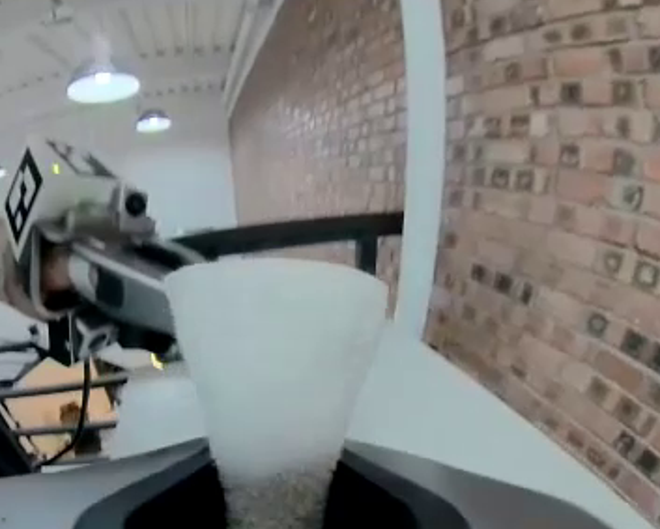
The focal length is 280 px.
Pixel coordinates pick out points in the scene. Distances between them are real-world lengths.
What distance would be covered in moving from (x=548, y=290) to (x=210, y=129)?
173.52 inches

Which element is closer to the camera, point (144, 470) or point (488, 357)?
point (144, 470)

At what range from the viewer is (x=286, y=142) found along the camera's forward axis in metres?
1.93

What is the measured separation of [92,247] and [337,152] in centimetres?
133.7

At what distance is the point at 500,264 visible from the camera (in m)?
0.66

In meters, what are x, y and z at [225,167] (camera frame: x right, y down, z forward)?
(-1.526, -1.492, 3.995)

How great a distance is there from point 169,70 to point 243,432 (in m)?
4.31

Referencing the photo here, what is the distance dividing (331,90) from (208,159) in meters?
3.23

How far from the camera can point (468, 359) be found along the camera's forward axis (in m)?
0.76

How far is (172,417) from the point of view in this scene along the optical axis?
377mm

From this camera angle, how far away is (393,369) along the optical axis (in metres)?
0.51

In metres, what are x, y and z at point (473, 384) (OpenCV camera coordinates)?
(0.259, 0.203, 0.454)

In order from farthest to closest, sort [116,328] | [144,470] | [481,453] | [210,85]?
1. [210,85]
2. [481,453]
3. [116,328]
4. [144,470]

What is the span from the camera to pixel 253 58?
2.37 meters

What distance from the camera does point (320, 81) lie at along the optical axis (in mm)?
1358

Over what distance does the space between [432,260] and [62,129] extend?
4.97 meters

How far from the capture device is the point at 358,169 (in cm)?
121.4

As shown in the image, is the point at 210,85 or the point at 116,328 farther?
the point at 210,85

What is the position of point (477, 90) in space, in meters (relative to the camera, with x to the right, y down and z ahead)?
(0.373, -0.435, 0.636)

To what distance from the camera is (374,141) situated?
1075 millimetres

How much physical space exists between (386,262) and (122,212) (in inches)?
39.38

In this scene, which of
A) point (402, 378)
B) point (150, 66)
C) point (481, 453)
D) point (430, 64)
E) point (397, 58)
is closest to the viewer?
point (481, 453)

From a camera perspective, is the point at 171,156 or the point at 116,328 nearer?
the point at 116,328
